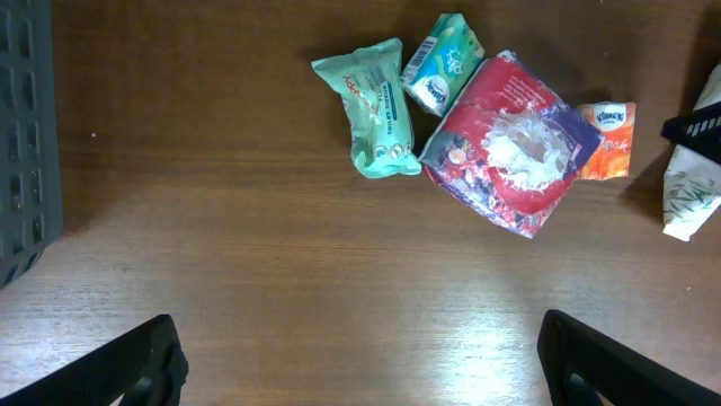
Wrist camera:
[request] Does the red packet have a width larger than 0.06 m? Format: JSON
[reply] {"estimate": true}
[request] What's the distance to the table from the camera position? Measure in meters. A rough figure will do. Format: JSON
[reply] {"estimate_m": 0.42}
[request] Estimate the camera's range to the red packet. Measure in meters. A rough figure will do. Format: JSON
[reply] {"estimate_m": 0.32}
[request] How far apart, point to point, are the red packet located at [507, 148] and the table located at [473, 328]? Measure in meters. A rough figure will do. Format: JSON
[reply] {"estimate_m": 0.22}
